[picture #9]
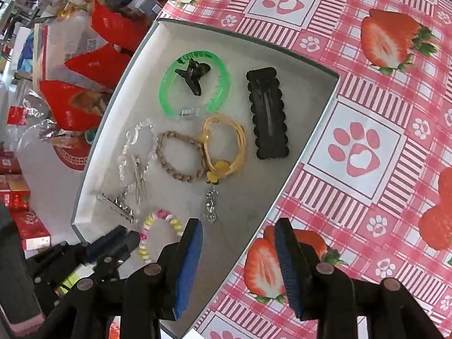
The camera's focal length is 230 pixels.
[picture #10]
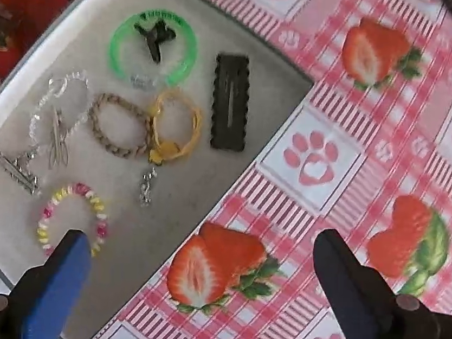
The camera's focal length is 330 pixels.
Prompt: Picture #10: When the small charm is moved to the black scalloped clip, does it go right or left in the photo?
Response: right

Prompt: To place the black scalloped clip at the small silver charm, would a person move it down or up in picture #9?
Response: down

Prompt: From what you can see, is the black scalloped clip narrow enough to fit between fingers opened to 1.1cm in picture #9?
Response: no

